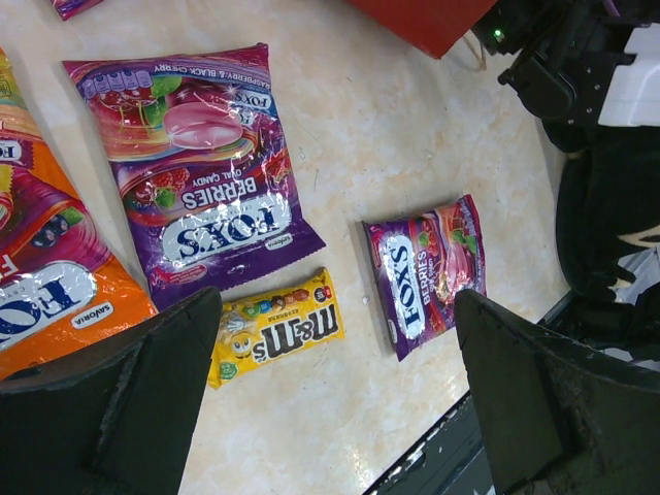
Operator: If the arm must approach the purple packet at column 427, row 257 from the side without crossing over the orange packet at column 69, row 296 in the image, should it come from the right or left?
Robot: right
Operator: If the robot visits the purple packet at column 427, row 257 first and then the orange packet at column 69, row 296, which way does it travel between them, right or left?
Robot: left
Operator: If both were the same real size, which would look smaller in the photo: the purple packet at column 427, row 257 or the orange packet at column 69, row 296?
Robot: the purple packet
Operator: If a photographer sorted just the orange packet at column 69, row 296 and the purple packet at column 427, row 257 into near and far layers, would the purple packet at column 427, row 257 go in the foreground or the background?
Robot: the background
